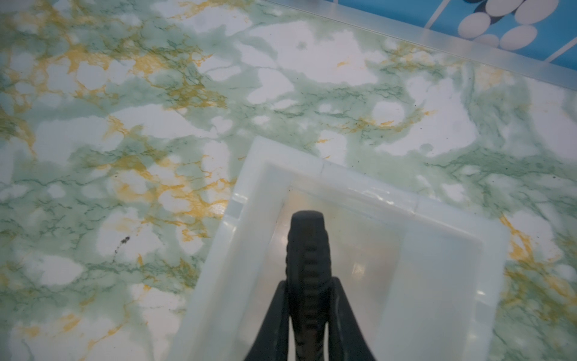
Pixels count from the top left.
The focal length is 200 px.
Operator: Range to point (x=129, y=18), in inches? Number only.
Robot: 8.5
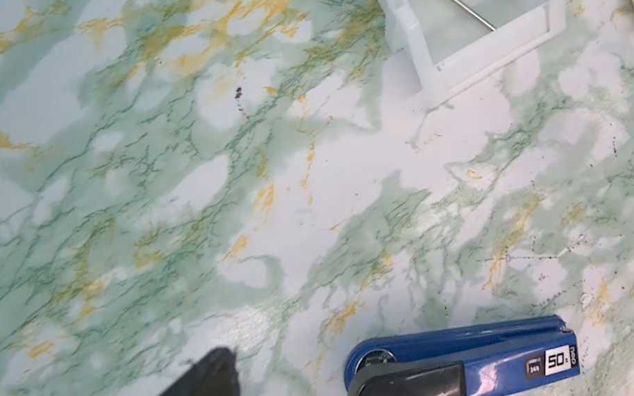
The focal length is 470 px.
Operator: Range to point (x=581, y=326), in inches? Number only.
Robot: 12.7
